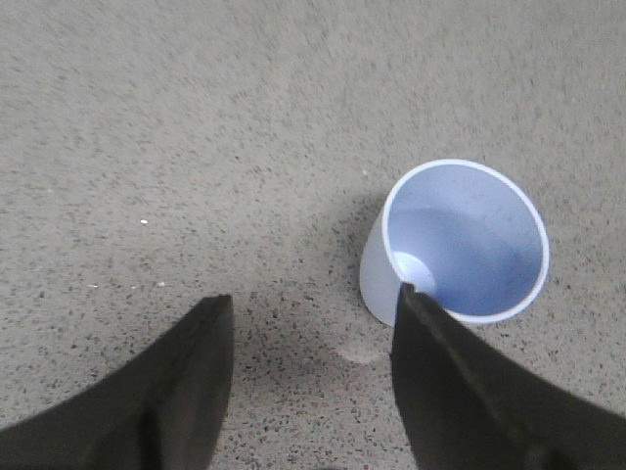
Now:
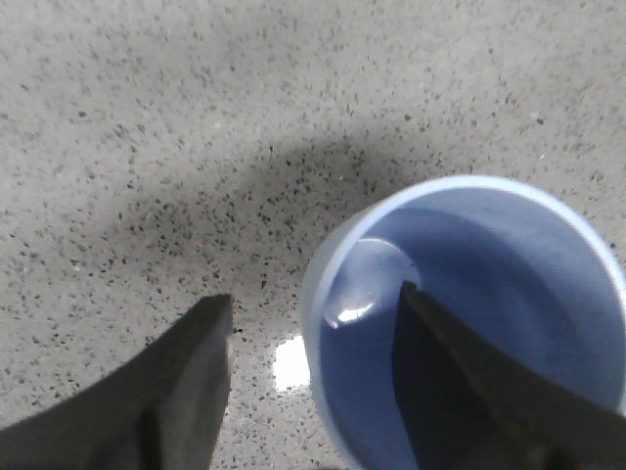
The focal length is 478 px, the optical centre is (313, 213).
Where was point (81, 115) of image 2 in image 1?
[236, 158]
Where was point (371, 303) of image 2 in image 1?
hidden
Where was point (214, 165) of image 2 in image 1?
[309, 197]
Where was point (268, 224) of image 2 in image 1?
[338, 236]
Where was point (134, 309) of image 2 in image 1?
[248, 274]
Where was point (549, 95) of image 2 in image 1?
[521, 187]
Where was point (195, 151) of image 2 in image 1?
[298, 187]
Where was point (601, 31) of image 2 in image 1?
[554, 156]
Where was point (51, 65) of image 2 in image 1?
[224, 131]
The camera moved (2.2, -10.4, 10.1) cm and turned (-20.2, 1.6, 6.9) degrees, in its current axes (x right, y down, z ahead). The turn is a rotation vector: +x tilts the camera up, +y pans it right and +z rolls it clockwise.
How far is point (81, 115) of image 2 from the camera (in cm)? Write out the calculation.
In image 1: (236, 158)
Lens distortion: small
With the camera's turn undone = (236, 158) rotated by (20.2, -1.6, -6.9) degrees = (195, -16)
Shift in y = -16 - 115 = -131 px
Pixels from centre = -16 - 213 = -229 px
Depth = (focal length × move down - pixels from centre × move ahead) / shift = (478 × (-10.4) - (-229) × 10.1) / (-131) = (-4971.2 - (-2312.9)) / (-131) = -2658.3 / (-131) = 20.3 cm
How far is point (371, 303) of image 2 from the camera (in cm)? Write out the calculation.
In image 1: hidden, so can't triangulate
Depth ≈ 21.2 cm
